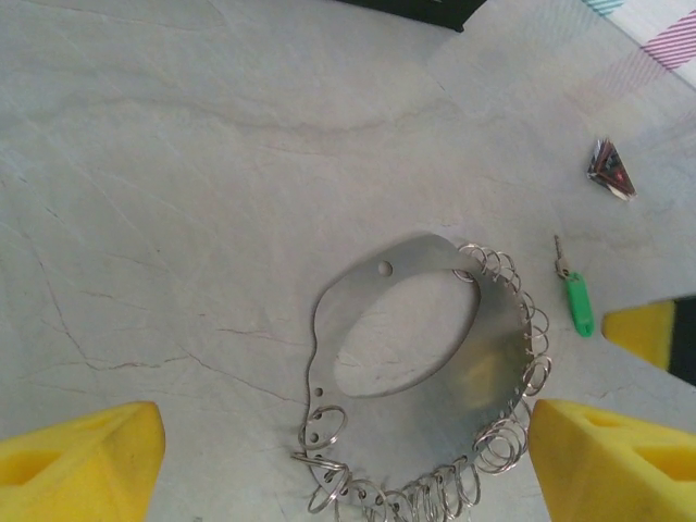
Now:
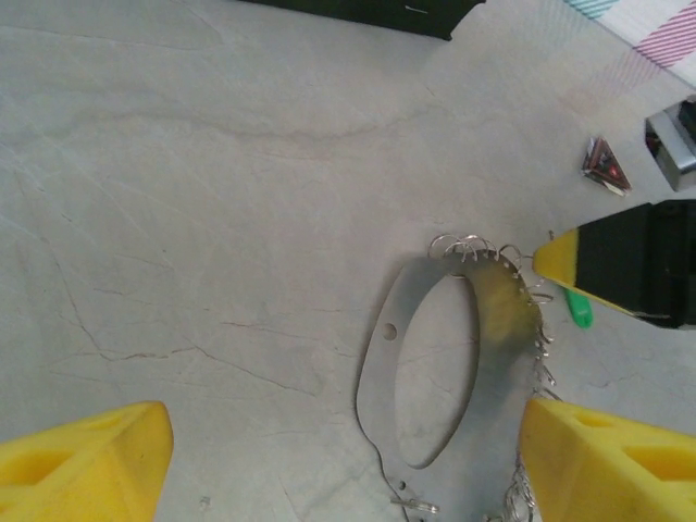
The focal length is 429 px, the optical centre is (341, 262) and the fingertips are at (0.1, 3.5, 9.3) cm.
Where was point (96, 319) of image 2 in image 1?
[82, 324]
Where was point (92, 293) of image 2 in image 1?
[79, 296]
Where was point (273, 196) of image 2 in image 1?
[276, 193]
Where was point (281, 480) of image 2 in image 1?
[277, 497]
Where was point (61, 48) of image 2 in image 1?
[47, 21]
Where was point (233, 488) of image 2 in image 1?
[226, 507]
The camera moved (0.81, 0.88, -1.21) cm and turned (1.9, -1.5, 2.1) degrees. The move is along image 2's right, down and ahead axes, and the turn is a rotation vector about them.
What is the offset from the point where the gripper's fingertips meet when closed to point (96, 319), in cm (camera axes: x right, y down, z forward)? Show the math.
Same point in image 1: (82, 324)
Lens distortion: small
With the camera's turn undone = (82, 324) rotated by (-1.9, 1.5, -2.1) degrees = (98, 347)
Shift in y = 347 - 319 = 28 px
Pixels from centre = 347 - 262 = 85 px
Depth = (focal length × move down - pixels from centre × move ahead) / shift = (429 × 0.88 - 85 × (-1.21)) / 28 = (377.52 - (-102.85)) / 28 = 480.37 / 28 = 17.2 cm
Right of the camera ≈ -10.0 cm
Down from the camera ≈ 2.3 cm
Offset = (right, down, depth) - fingertips = (-10.0, 2.3, 17.2) - (0.1, 3.5, 9.3) = (-10.1, -1.2, 7.9) cm
Between the fingers? no
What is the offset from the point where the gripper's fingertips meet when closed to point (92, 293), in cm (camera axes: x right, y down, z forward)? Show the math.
Same point in image 1: (79, 296)
Lens distortion: small
With the camera's turn undone = (79, 296) rotated by (-1.9, 1.5, -2.1) degrees = (95, 319)
Shift in y = 319 - 293 = 26 px
Pixels from centre = 319 - 262 = 57 px
Depth = (focal length × move down - pixels from centre × move ahead) / shift = (429 × 0.88 - 57 × (-1.21)) / 26 = (377.52 - (-68.97)) / 26 = 446.49 / 26 = 17.2 cm
Right of the camera = (x - centre x) × depth / focal length = (92 - 341) × 17.2 / 429 = -10.0 cm
Down from the camera = (y - centre y) × depth / focal length = (293 - 262) × 17.2 / 429 = 1.2 cm
Offset = (right, down, depth) - fingertips = (-10.0, 1.2, 17.2) - (0.1, 3.5, 9.3) = (-10.1, -2.3, 7.9) cm
Between the fingers? no
